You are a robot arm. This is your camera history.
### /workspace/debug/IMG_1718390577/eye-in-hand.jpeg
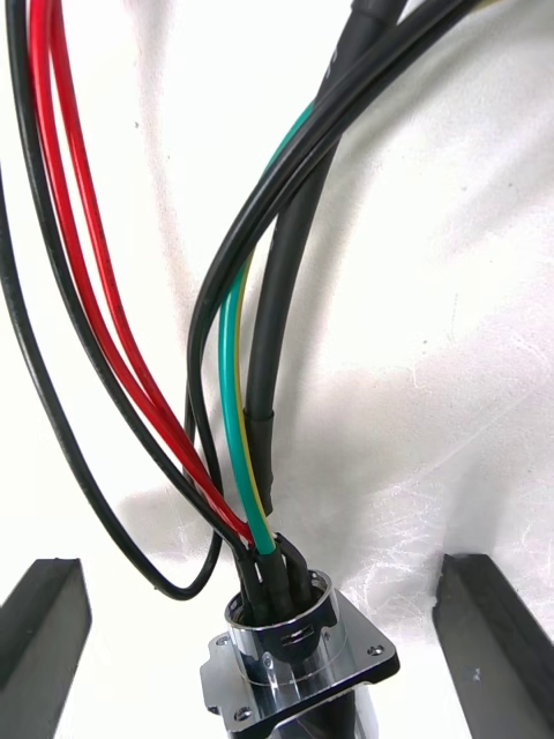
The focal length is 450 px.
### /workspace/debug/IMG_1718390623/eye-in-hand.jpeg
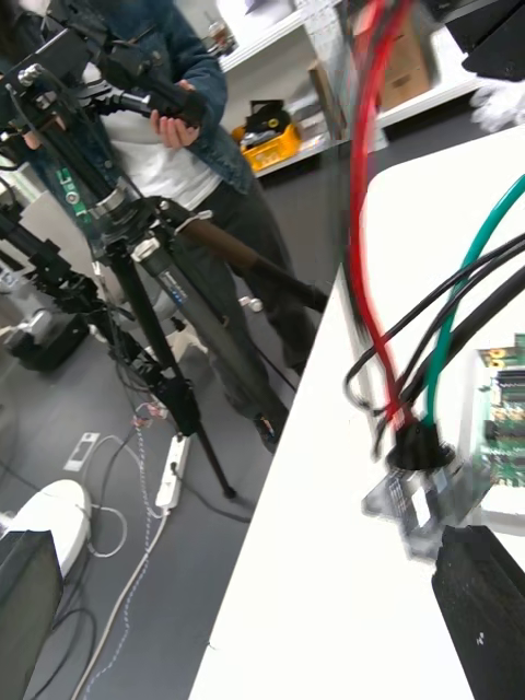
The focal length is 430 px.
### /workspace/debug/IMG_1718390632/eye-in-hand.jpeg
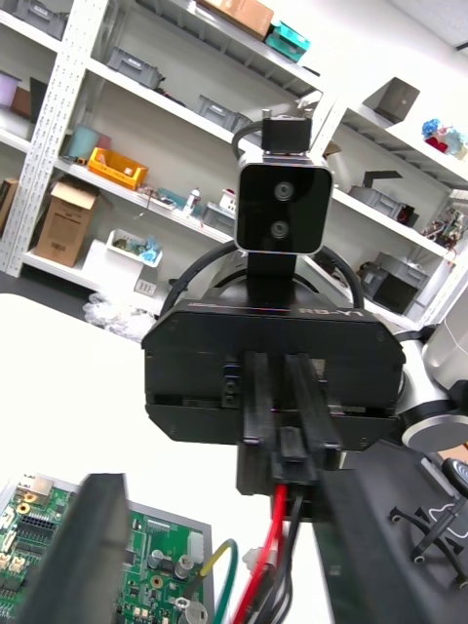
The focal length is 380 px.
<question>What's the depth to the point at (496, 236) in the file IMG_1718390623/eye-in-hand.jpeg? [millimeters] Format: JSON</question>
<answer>{"result_mm": 620}</answer>
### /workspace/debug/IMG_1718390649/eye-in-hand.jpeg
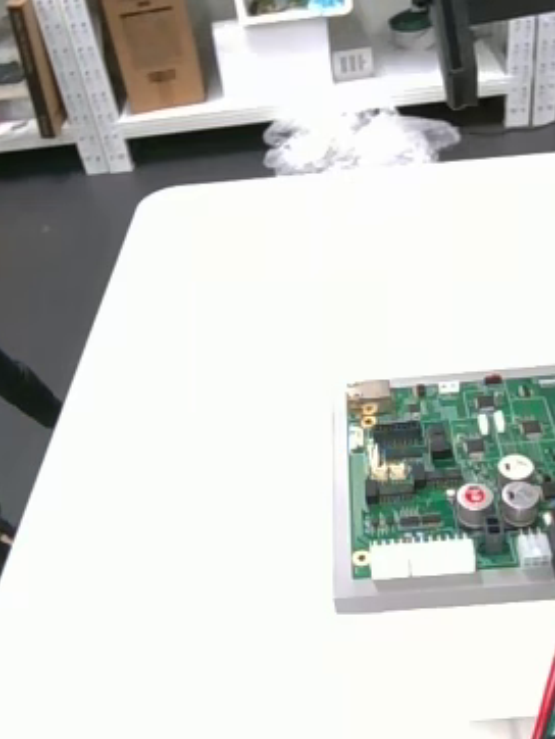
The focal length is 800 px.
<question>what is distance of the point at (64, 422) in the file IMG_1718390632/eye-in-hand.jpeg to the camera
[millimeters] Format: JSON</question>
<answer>{"result_mm": 618}</answer>
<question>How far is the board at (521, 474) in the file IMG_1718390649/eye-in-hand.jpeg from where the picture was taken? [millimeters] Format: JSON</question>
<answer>{"result_mm": 409}</answer>
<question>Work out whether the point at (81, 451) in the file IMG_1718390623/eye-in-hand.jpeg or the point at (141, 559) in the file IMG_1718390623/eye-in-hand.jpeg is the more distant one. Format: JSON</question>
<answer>{"result": "point at (81, 451) in the file IMG_1718390623/eye-in-hand.jpeg"}</answer>
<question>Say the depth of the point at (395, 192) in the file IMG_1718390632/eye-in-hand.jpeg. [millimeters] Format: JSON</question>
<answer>{"result_mm": 3011}</answer>
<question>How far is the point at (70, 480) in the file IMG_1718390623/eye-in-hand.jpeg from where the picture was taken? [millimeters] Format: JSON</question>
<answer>{"result_mm": 2196}</answer>
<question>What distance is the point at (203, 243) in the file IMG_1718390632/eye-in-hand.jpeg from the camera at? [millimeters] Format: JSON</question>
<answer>{"result_mm": 2941}</answer>
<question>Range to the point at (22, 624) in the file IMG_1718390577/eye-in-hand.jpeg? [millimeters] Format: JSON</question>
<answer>{"result_mm": 87}</answer>
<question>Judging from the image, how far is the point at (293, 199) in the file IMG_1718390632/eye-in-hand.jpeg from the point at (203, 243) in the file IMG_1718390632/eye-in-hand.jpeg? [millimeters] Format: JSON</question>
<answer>{"result_mm": 2822}</answer>
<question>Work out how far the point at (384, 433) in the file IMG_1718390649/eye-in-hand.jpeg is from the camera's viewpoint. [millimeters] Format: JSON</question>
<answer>{"result_mm": 459}</answer>
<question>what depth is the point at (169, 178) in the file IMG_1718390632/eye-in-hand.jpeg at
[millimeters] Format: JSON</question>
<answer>{"result_mm": 2813}</answer>
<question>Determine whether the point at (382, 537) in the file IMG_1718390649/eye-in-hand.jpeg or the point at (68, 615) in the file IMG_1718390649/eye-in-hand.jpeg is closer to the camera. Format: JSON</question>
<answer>{"result": "point at (382, 537) in the file IMG_1718390649/eye-in-hand.jpeg"}</answer>
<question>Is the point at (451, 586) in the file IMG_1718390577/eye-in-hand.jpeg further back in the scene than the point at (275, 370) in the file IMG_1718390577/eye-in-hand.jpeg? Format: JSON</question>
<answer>{"result": true}</answer>
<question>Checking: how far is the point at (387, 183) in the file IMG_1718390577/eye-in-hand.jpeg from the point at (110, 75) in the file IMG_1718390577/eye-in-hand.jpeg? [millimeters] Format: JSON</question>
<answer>{"result_mm": 45}</answer>
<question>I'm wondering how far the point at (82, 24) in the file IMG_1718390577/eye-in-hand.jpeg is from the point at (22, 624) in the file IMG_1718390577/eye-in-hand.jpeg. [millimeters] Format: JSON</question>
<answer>{"result_mm": 105}</answer>
